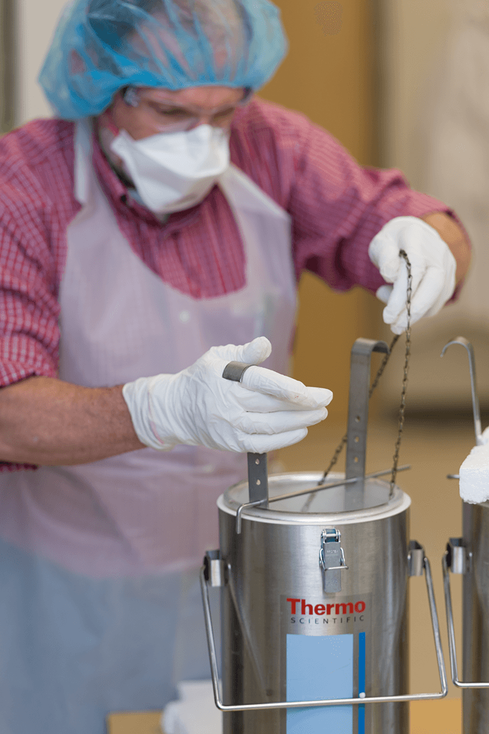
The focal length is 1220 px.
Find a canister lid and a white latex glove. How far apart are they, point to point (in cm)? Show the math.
Canister lid: at (319, 501), depth ≈ 120.2 cm
White latex glove: at (225, 404), depth ≈ 119.6 cm
Gap across the image ≈ 13.3 cm
Depth gap = 120.2 − 119.6 = 0.6 cm
Total distance = √(gap across the image² + depth gap²) = √(13.3² + 0.6²) = 13.3 cm
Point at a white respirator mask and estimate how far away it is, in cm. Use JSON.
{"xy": [175, 166], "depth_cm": 148.3}
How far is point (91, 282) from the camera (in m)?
1.545
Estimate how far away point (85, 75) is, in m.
1.485
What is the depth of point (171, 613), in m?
1.618
